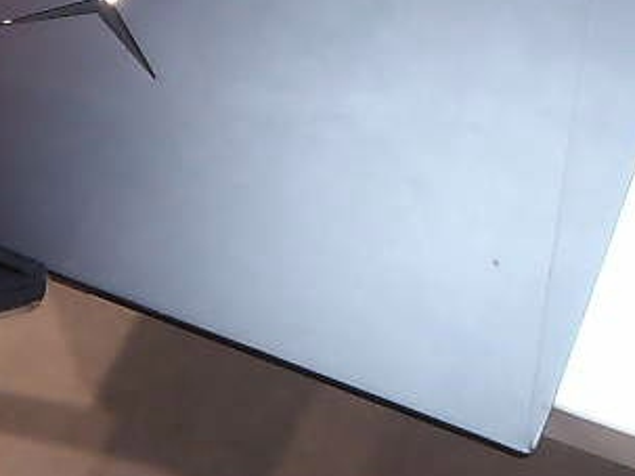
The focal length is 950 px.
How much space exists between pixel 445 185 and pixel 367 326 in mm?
51

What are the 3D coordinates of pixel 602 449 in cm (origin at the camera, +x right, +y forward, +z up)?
(8.4, 28.2, -6.2)

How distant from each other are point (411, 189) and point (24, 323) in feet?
3.039

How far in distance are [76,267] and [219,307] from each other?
0.045 meters

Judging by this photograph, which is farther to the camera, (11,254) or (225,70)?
(225,70)

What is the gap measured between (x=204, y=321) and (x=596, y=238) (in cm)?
11.3

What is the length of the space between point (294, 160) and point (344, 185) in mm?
18

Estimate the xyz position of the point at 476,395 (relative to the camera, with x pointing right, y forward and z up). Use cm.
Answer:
(4.2, 25.1, -4.1)

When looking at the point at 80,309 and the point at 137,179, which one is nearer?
the point at 137,179

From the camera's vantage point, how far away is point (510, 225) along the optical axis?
0.278 m

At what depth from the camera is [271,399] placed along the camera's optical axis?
1063 millimetres

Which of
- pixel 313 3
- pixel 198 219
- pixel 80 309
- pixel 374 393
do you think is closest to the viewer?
pixel 374 393

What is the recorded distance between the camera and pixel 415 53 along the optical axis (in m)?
0.311

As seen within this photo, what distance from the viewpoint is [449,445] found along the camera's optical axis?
1.032 m

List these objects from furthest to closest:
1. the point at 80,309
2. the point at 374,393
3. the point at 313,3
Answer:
the point at 80,309 > the point at 313,3 > the point at 374,393

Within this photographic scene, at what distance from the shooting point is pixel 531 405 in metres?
0.250

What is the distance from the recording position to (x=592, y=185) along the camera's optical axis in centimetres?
28.3

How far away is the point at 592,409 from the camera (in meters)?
0.273

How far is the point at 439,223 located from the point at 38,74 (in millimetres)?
140

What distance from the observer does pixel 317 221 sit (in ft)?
0.924

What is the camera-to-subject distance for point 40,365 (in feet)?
3.595

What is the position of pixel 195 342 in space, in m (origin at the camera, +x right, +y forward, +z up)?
(-0.142, 1.100, -0.122)

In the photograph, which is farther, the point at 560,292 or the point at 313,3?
the point at 313,3
